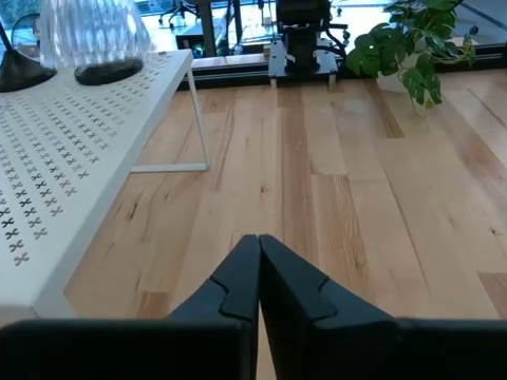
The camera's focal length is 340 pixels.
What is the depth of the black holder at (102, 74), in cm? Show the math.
True span ≈ 6.6 cm
Opposite edges: (76, 79), (142, 65)
Span in the image = √((142 - 76)² + (79 - 65)²) = 67 px
Depth = focal length · true span / span in the image = 340 · 6.6 / 67 = 33.5 cm
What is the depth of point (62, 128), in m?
0.265
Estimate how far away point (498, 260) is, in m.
0.309
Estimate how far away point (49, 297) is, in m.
0.146
